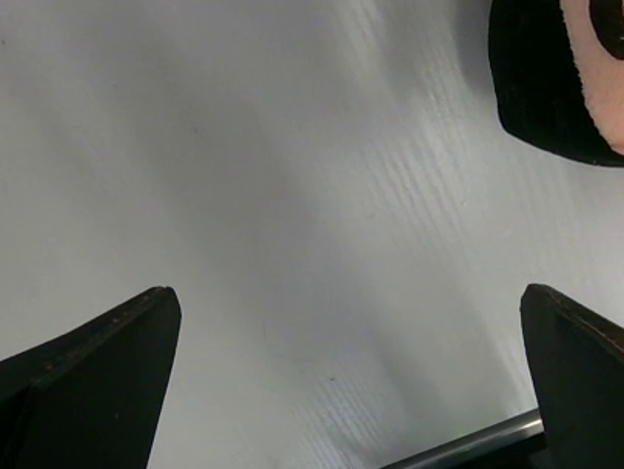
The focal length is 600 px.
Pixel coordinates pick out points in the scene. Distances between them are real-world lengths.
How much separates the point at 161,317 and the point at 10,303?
176 mm

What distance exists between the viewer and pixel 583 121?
0.551 feet

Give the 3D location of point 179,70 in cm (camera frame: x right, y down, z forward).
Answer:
(-5.2, -6.4, 23.6)

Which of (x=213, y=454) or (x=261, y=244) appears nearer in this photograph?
(x=261, y=244)

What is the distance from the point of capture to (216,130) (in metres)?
0.246

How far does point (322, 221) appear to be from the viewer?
0.263 metres

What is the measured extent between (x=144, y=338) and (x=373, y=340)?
0.175 m

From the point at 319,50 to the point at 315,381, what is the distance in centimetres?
15.8

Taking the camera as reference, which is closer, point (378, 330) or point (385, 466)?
point (378, 330)

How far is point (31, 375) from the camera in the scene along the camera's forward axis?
0.092 metres

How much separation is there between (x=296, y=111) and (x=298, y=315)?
96mm

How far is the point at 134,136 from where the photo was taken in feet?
0.812

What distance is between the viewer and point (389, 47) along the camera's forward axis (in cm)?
23.2

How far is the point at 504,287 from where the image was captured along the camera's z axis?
277mm

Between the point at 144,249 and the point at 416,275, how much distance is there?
0.122 m

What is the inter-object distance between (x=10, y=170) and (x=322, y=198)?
130 mm

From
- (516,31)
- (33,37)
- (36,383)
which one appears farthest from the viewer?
(33,37)

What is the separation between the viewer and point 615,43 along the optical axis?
5.95 inches

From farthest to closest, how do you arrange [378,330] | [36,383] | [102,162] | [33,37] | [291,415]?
[291,415]
[378,330]
[102,162]
[33,37]
[36,383]

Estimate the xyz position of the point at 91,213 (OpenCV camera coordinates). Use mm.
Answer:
(-94, -9, 261)

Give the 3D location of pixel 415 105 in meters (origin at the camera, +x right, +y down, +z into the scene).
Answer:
(0.042, -0.052, 0.242)

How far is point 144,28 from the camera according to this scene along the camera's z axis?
0.230 metres

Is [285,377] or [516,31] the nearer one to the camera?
[516,31]
